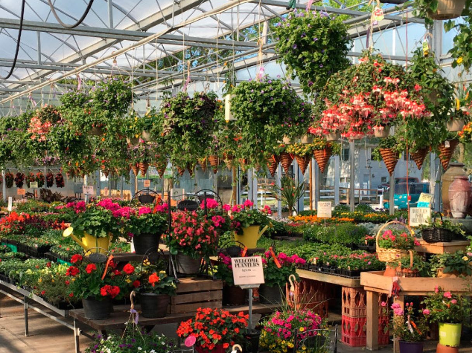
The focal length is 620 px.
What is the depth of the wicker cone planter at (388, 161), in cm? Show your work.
Opposite edges: (380, 148), (391, 176)
True size ≈ 41.7 cm
Size in pixels = √((391 − 380)² + (176 − 148)²) = 30 px
Distance from the camera = focal length × true size ÷ size in pixels = 620 × 41.7 ÷ 30 = 861.8 cm
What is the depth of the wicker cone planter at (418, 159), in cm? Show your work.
Opposite edges: (427, 146), (418, 169)
True size ≈ 31.6 cm
Size in pixels = √((427 − 418)² + (169 − 146)²) = 25 px
Distance from the camera = focal length × true size ÷ size in pixels = 620 × 31.6 ÷ 25 = 783.7 cm
